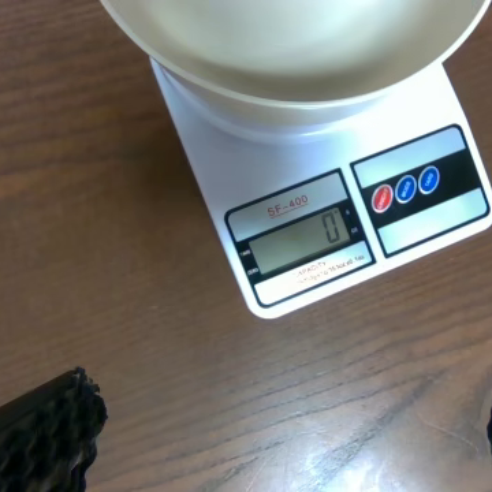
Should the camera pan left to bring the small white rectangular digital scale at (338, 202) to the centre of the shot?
no

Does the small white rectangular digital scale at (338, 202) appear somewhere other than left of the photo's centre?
yes

